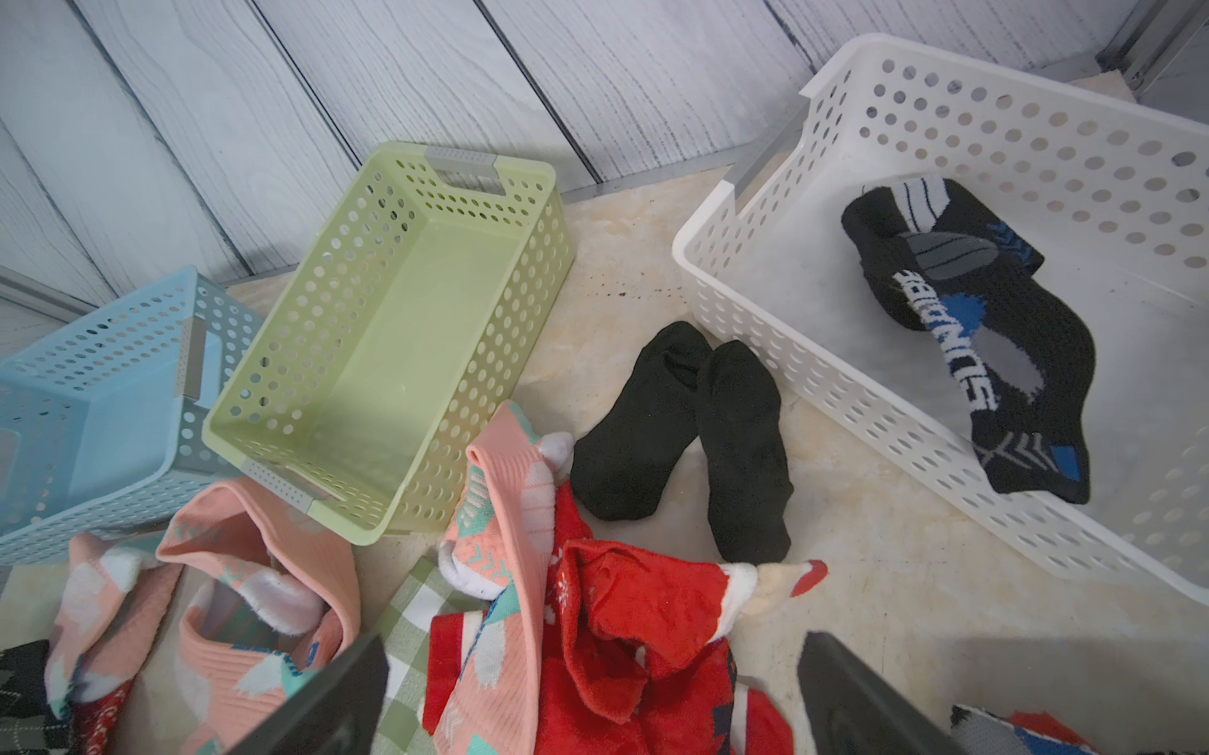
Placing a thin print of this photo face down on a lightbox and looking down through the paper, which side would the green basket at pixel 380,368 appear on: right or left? Right.
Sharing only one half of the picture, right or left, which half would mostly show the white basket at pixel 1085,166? Right.
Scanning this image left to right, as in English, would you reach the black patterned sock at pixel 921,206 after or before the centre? After.
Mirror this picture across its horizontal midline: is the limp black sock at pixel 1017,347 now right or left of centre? Right.
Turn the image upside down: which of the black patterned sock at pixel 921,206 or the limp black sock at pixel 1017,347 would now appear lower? The black patterned sock.
